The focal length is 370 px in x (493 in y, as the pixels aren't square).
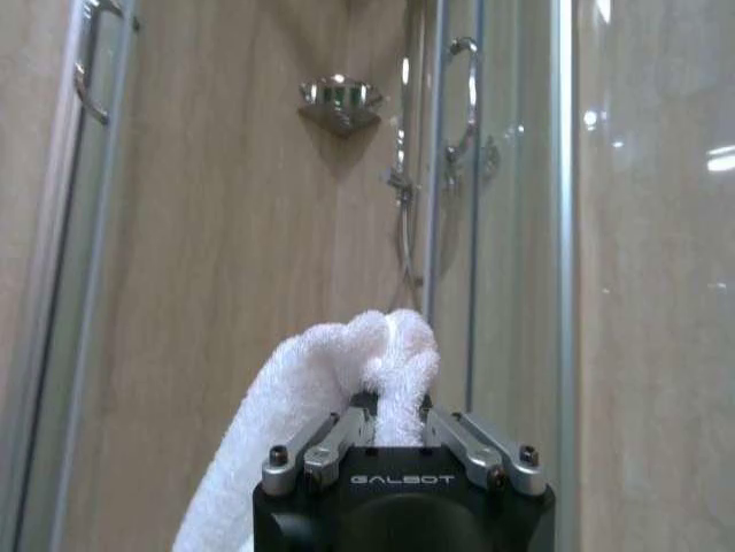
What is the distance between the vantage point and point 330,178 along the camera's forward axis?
144.9cm

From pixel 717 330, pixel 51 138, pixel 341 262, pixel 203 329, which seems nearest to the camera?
pixel 717 330

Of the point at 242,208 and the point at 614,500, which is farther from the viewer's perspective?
the point at 242,208

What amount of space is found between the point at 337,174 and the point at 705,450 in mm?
1220

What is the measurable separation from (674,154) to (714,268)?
0.164 m

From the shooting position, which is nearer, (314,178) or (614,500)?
(614,500)

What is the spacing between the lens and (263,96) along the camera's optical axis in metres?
1.266

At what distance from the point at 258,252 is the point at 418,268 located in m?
0.523

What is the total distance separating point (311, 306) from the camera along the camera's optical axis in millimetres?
1355

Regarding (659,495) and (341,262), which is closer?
(659,495)

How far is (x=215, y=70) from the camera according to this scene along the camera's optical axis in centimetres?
114.3

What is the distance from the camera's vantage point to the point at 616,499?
697mm

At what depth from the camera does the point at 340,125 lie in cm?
142.2

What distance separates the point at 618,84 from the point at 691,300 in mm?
340

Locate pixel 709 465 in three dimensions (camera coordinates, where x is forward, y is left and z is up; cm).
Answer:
(61.6, -56.5, -23.0)

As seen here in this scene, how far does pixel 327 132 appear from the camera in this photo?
1.450 m

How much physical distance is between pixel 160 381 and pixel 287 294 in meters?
0.440

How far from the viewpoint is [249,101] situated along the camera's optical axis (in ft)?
4.021

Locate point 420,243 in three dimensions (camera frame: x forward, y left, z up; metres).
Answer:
(1.149, -0.152, 0.089)

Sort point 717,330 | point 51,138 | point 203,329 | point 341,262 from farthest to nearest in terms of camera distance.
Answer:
point 341,262 → point 203,329 → point 51,138 → point 717,330

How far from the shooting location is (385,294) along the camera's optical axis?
3.968ft

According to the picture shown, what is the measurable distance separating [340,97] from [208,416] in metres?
0.910

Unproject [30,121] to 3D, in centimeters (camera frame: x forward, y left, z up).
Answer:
(83.5, 77.3, 27.2)
